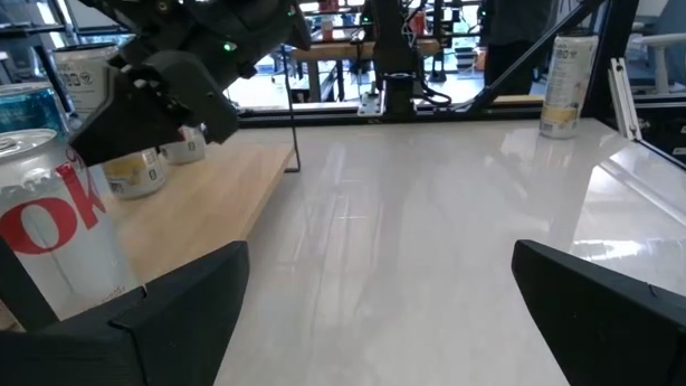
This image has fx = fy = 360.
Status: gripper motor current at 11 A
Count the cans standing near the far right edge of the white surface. There is one can there.
the depth at the pale can @ <567, 84>? Reply in plain English. 57.9 cm from the camera.
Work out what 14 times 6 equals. 14 times 6 equals 84.
Say whether the surface at <134, 177> is located less than 20 cm from the camera that shot this. no
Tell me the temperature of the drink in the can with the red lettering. I can't tell from a photo.
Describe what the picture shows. A robot workspace with a glossy white tabletop, a wooden board with drink cans on the left, another can at the far right, and black gripper fingers in the foreground.
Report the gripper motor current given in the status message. The gripper motor current is 11 A.
